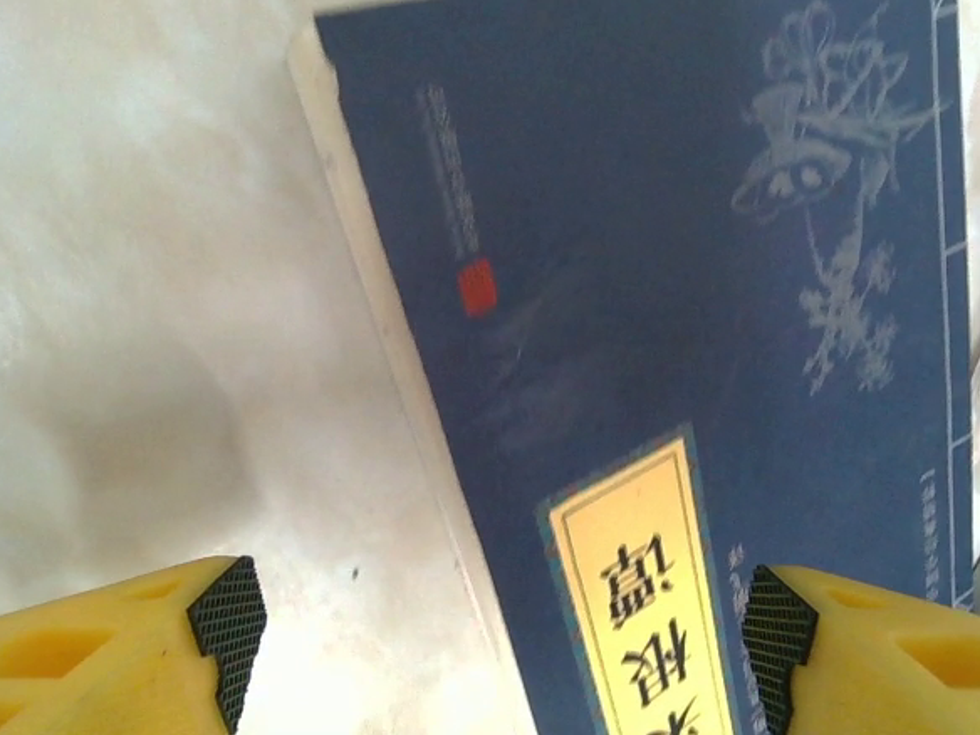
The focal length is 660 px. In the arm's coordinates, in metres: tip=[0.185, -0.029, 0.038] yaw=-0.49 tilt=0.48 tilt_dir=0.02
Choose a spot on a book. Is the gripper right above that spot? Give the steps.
Book: at (678, 333)
Going straight down, the gripper lands at: (436, 508)
Gap right in the picture ≈ 0.041 m
Gap up in the picture ≈ 0.032 m
Picture right, in the arm's axes = (cos(yaw), sin(yaw)) = (cos(-0.49), sin(-0.49)) = (0.882, -0.471)
Picture up, in the arm's axes = (-sin(yaw), cos(yaw)) = (0.471, 0.882)
Move = gap right × picture right + gap up × picture up = 0.041 × (0.882, -0.471) + 0.032 × (0.471, 0.882) = (0.051, 0.009) m
New position = tip + move = (0.185, -0.029) + (0.051, 0.009) = (0.236, -0.020) m
Length of the move = √(0.051² + 0.009²) = 0.052 m
Lined up (within 0.02 m)? 0.052 ≥ 0.02, so no
